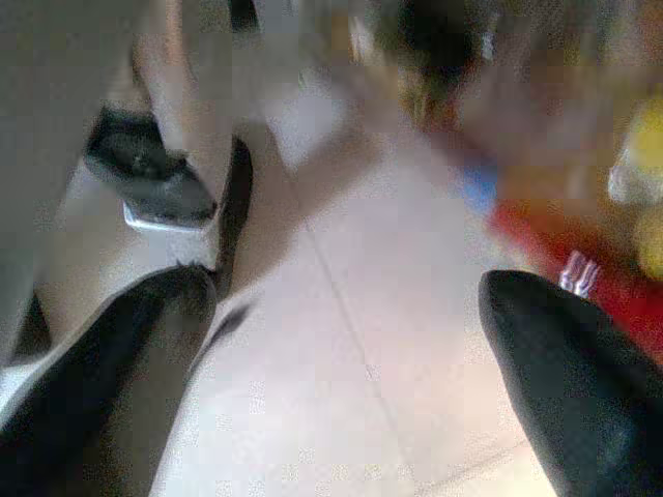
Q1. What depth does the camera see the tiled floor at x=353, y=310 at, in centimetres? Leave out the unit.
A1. 53.9

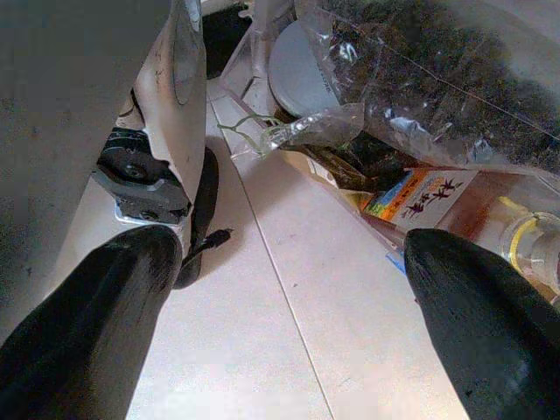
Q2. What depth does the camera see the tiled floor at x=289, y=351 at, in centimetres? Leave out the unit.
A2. 55.2

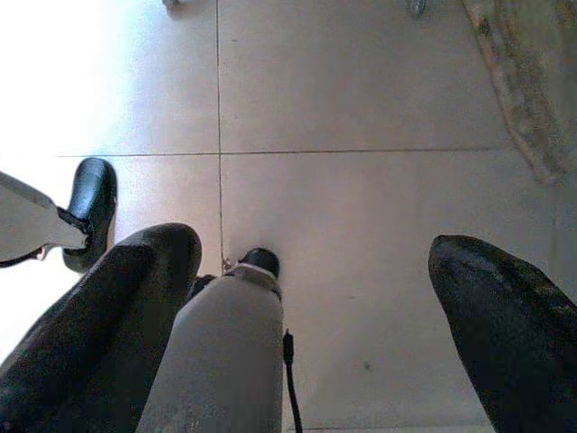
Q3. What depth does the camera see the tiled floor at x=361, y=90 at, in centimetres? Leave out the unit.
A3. 62.5

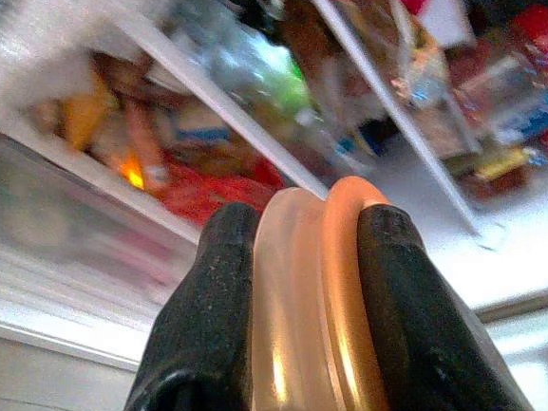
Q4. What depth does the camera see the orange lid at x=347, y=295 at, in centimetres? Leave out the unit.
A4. 7.2

